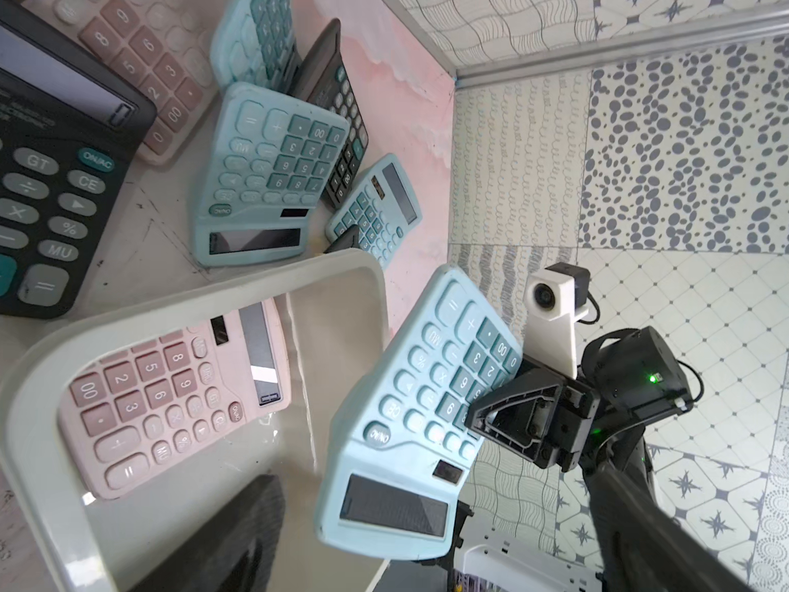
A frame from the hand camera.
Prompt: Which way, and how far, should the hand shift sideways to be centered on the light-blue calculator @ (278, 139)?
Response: Left by 127 millimetres

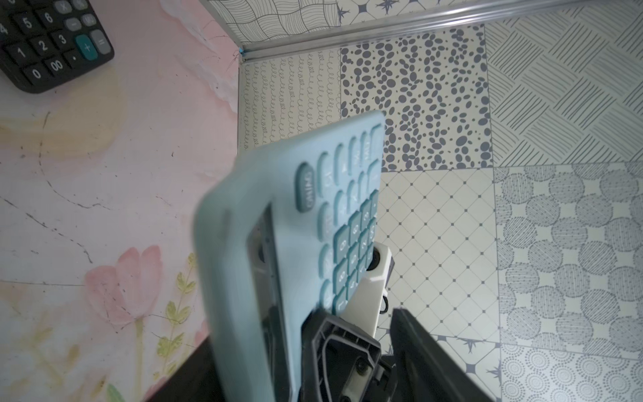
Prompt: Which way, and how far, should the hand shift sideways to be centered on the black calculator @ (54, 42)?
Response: Left by 267 millimetres

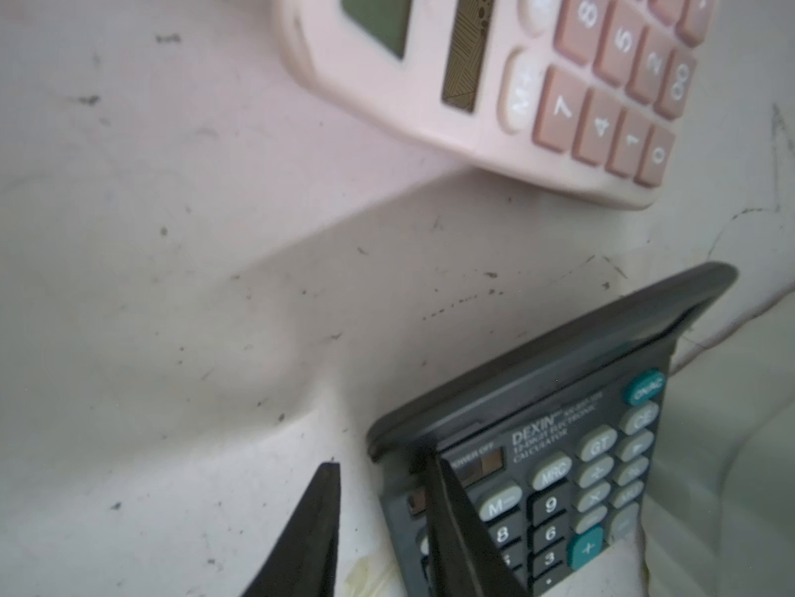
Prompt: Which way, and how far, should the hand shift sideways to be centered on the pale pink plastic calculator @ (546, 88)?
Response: Right by 42 millimetres

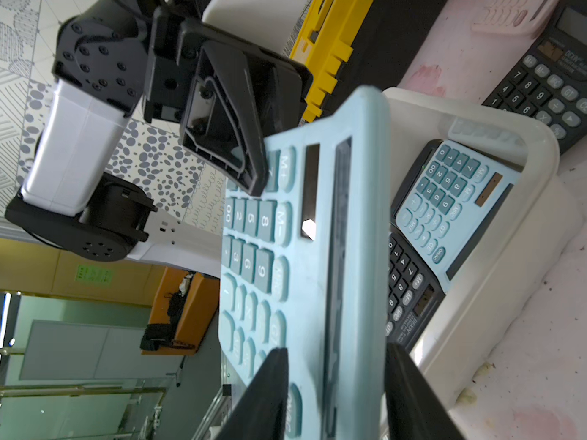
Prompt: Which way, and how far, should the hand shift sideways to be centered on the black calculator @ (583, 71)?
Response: Right by 236 millimetres

